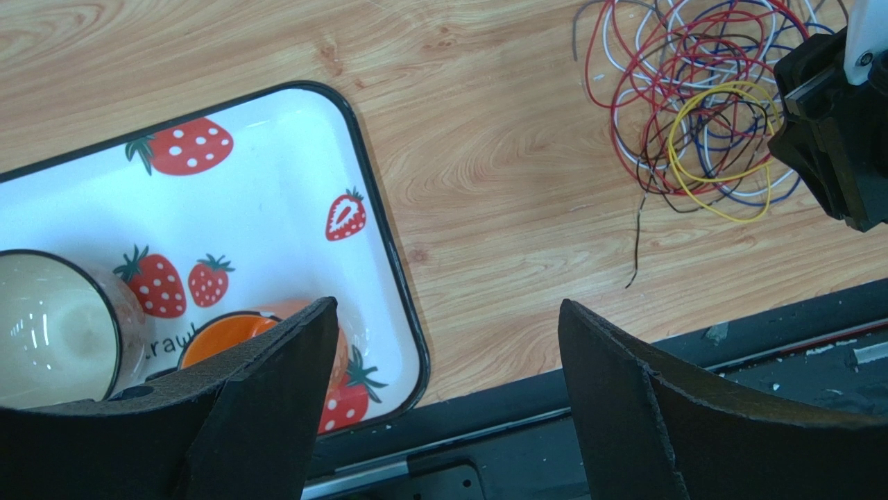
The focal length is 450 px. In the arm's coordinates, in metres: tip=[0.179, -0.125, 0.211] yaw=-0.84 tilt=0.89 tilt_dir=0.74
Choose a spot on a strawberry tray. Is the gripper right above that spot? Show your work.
Strawberry tray: pixel (393, 260)
Where the gripper would land: (453, 281)
Gap right in the image ≈ -0.045 m
Gap up in the image ≈ 0.015 m
Image right, in the arm's axes = (cos(yaw), sin(yaw)) = (cos(-0.84), sin(-0.84)) = (0.667, -0.745)
Image up, in the arm's axes = (-sin(yaw), cos(yaw)) = (0.745, 0.667)
Move = gap right × image right + gap up × image up = -0.045 × (0.667, -0.745) + 0.015 × (0.745, 0.667) = (-0.019, 0.044) m
Target = tip + move = (0.179, -0.125) + (-0.019, 0.044) = (0.160, -0.081) m
Length of the move = √((-0.019)² + 0.044²) = 0.048 m
Lined up (within 0.02 m)? 0.048 ≥ 0.02, so no
